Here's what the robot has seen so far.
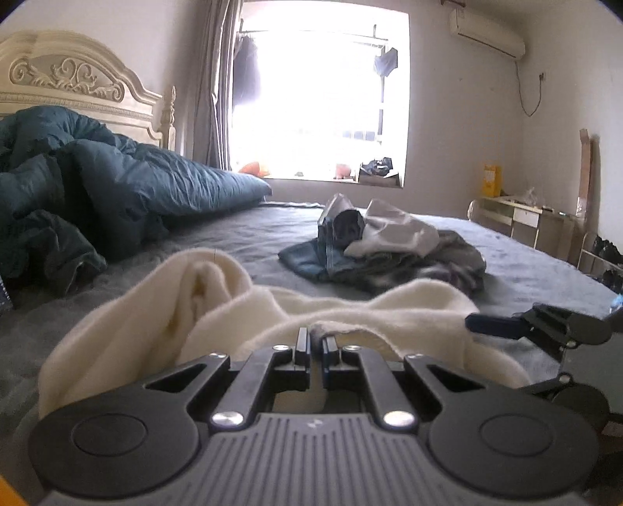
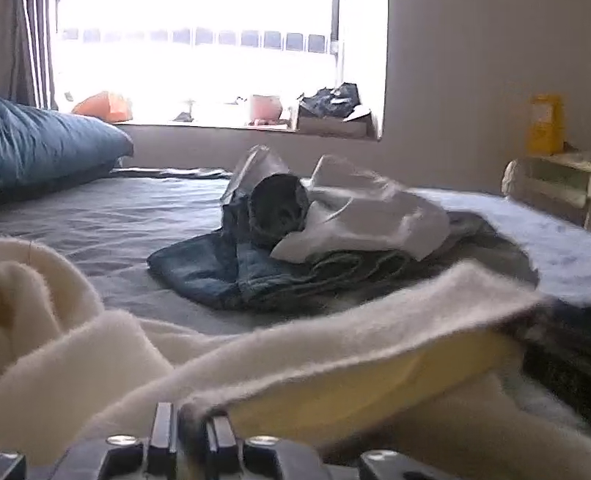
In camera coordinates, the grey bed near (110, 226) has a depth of 0.87 m.
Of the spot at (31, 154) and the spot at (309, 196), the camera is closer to the spot at (309, 196).
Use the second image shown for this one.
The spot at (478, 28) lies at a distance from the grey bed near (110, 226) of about 2.03 m.
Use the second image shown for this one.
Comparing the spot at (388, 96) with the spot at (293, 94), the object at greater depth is the spot at (293, 94).
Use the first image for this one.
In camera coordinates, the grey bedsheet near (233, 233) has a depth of 0.89 m.
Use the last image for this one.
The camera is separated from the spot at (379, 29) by 2.30 m.
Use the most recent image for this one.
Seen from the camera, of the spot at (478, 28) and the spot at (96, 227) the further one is the spot at (478, 28).
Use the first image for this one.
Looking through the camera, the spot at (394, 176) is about 2.28 m away.
